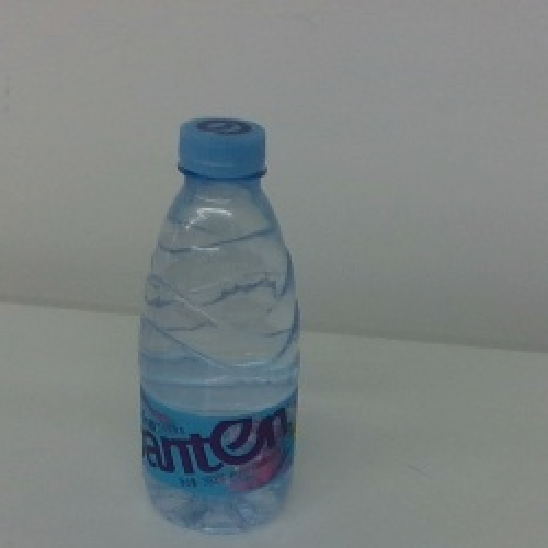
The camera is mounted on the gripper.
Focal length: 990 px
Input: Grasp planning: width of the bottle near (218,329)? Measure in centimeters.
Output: 6.0 cm
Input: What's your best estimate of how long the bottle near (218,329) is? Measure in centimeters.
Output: 16.2 cm
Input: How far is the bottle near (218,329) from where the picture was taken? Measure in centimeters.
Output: 35.8 cm
